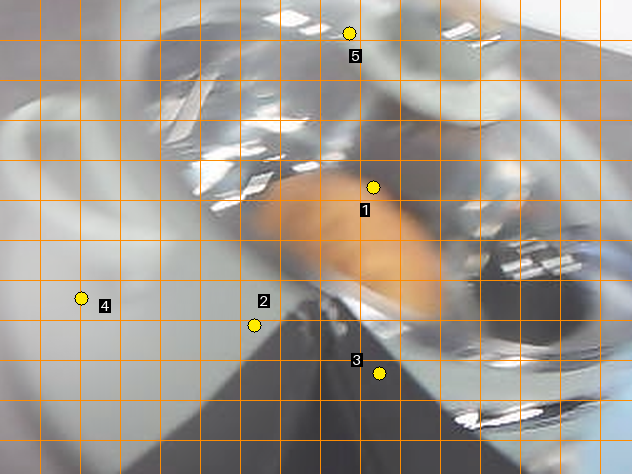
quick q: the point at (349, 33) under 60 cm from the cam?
Yes
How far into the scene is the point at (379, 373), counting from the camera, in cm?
Roughly 10.8 cm
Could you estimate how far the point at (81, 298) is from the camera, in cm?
Roughly 30.7 cm
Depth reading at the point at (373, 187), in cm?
Roughly 38.2 cm
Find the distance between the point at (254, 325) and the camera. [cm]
Roughly 27.3 cm
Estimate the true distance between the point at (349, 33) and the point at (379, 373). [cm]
Roughly 25.1 cm
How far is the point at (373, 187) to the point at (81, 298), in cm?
Roughly 13.2 cm
